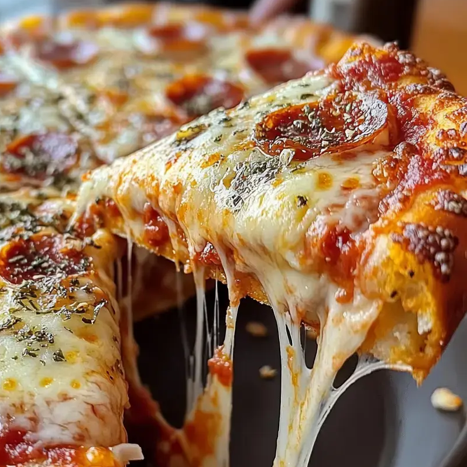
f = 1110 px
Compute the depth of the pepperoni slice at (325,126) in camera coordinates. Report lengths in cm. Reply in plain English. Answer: From the viewpoint of this photo, the pepperoni slice at (325,126) is 32 cm away.
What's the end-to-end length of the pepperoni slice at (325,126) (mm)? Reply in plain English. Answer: The longest measurement of the pepperoni slice at (325,126) is around 39 mm.
